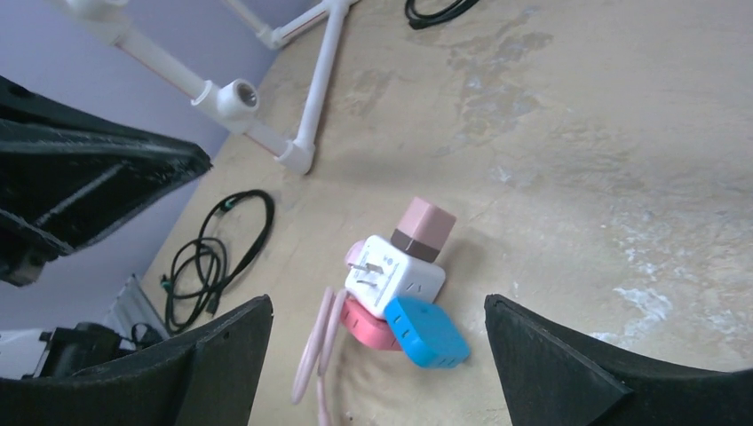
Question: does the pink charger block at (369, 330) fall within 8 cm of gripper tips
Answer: nope

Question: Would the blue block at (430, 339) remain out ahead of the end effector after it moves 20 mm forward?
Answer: yep

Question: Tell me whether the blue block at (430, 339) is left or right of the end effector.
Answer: right

